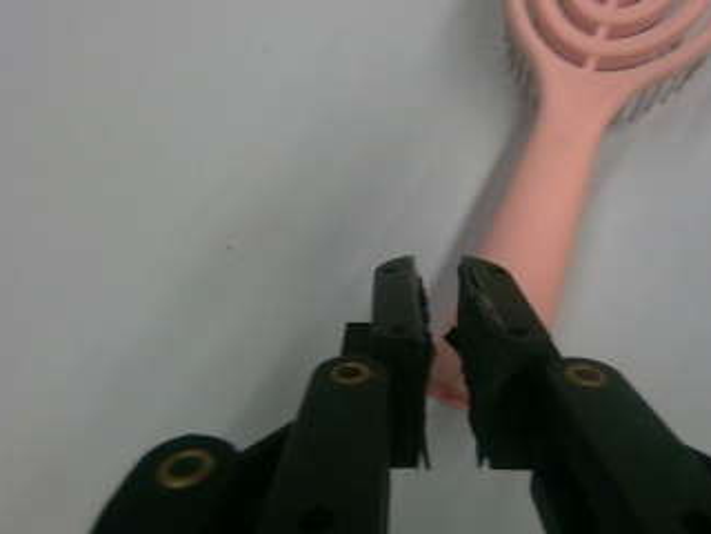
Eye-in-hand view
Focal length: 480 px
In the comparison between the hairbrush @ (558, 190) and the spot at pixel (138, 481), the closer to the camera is the spot at pixel (138, 481).
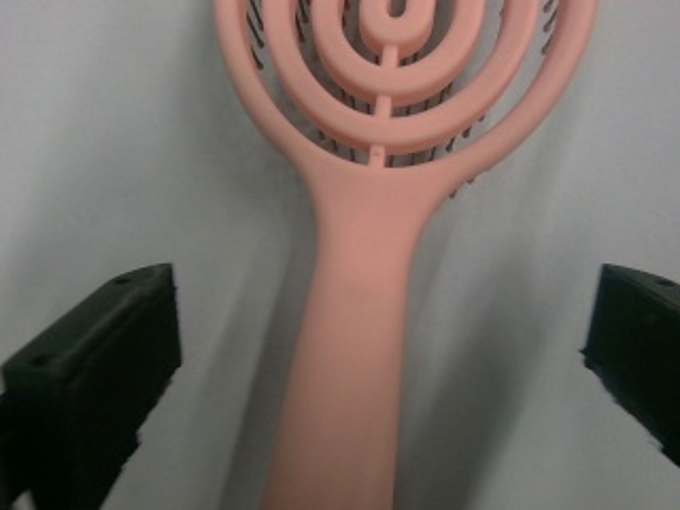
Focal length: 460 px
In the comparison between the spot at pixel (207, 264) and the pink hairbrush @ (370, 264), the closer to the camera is the pink hairbrush @ (370, 264).
